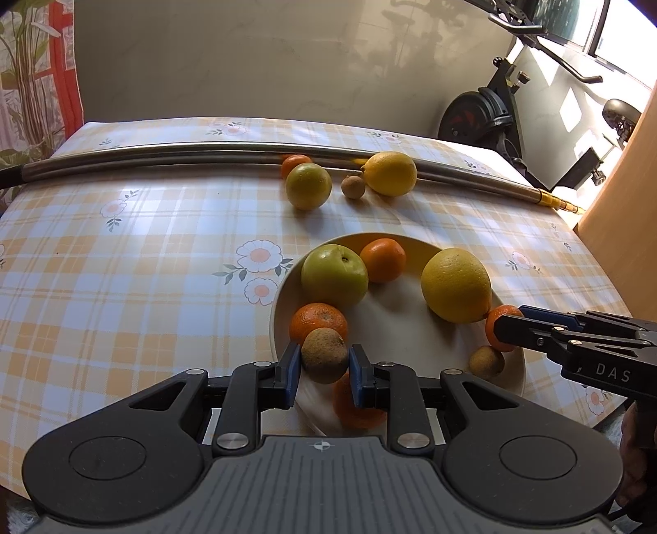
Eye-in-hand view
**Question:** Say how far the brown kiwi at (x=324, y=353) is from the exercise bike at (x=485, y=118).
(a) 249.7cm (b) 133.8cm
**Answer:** b

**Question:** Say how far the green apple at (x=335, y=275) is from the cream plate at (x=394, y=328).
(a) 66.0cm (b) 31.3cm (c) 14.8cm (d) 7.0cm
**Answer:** d

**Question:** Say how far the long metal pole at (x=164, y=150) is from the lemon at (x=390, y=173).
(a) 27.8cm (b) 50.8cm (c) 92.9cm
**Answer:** a

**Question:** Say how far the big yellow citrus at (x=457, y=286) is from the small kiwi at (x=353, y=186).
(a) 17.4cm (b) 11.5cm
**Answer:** a

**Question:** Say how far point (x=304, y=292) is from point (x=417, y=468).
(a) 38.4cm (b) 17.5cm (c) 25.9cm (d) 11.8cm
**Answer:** b

